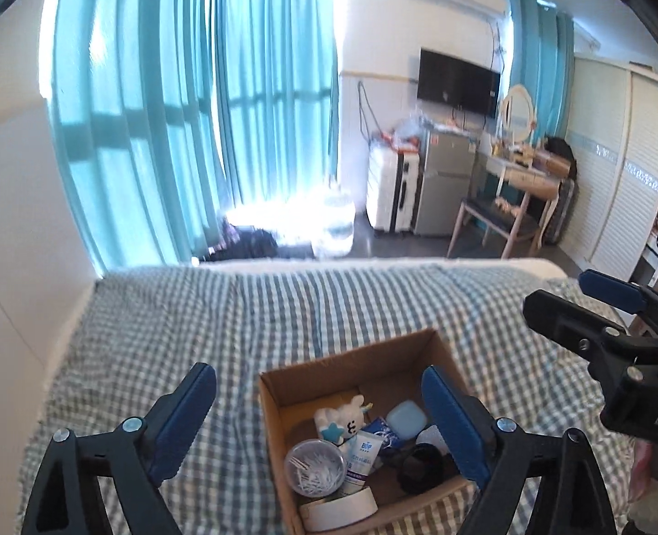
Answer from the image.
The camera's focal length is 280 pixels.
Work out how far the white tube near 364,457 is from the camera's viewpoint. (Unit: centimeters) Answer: roughly 26.4cm
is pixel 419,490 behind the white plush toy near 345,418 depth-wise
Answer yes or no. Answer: no
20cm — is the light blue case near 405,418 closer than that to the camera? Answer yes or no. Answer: no
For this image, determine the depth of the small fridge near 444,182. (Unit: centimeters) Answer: roughly 181.0cm
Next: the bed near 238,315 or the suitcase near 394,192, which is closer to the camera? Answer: the bed
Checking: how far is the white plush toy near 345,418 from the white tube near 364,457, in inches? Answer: roughly 2.1in
